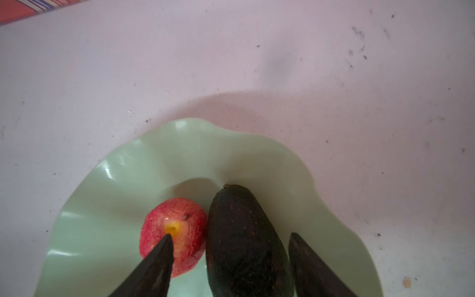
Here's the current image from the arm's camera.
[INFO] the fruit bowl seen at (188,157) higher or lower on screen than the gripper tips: higher
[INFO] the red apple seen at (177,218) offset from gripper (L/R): left by 3.9cm
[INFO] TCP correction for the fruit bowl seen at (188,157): left by 3.2cm, up by 1.7cm
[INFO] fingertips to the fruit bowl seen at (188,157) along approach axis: 6.1cm
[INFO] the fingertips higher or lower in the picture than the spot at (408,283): higher
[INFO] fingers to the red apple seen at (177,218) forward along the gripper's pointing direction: 3.1cm
